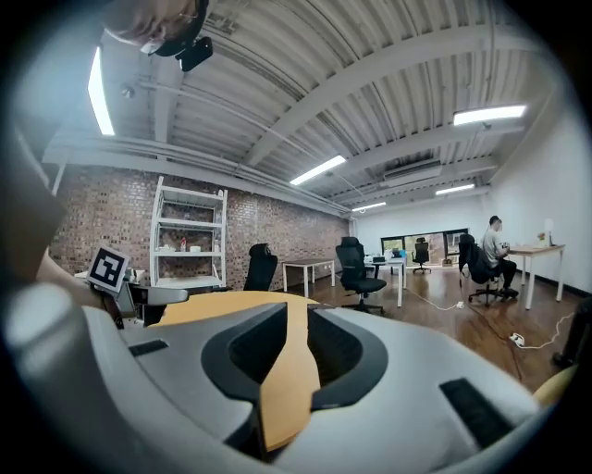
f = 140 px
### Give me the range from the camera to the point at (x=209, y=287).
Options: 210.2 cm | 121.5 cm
210.2 cm

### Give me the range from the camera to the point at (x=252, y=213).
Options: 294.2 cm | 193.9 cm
294.2 cm

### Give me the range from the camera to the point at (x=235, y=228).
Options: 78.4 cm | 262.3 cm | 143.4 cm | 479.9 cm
262.3 cm

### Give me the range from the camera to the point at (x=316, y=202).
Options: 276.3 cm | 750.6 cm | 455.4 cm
455.4 cm

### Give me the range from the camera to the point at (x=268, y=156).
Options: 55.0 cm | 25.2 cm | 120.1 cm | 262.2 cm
262.2 cm

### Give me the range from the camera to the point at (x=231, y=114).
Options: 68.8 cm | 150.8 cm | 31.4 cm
150.8 cm

